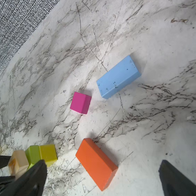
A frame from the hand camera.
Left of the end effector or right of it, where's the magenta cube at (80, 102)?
Left

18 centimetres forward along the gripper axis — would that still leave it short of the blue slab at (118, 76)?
No

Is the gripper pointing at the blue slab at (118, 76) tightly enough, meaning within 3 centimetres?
No

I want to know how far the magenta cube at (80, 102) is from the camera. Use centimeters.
19.1 centimetres

